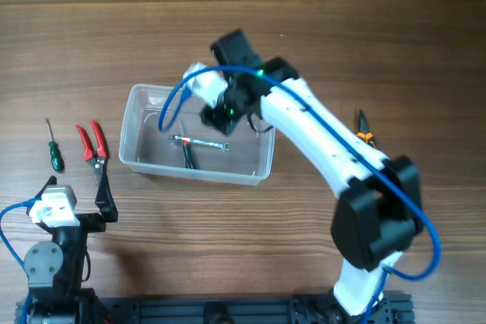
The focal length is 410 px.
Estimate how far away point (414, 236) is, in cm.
50.1
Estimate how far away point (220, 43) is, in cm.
64.9
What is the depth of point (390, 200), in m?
0.51
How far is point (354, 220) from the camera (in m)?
0.46
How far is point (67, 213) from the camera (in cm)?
70.0
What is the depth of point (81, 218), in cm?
67.9
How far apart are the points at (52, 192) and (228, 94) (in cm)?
36.5
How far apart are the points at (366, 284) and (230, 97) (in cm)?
35.3
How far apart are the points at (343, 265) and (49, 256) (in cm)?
42.9
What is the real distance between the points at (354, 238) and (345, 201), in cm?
5.5
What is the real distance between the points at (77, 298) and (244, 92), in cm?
40.3
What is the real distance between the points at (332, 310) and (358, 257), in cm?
25.6
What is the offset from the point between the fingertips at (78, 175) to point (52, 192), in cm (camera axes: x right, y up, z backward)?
-4.8, -3.0, 0.1
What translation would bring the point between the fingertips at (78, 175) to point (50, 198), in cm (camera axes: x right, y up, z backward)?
-5.1, -4.1, 0.2
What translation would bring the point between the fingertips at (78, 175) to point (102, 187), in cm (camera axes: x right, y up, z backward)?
5.3, -1.9, 4.2
